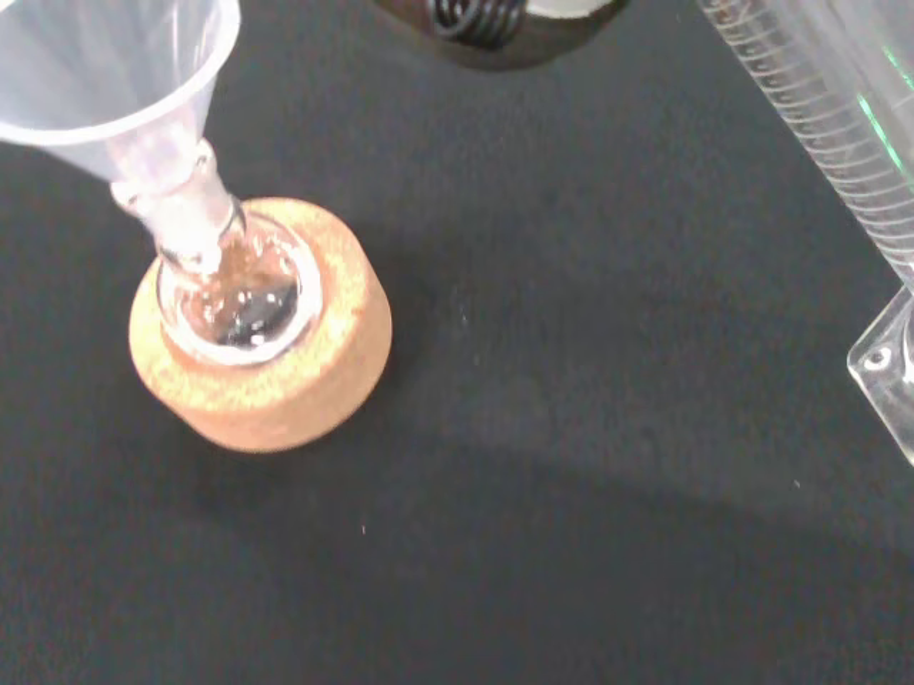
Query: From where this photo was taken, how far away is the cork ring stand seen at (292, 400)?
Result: 26.0 cm
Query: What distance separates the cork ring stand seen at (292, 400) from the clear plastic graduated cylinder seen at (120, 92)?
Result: 9.6 cm
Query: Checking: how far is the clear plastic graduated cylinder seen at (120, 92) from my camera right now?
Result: 21.5 cm
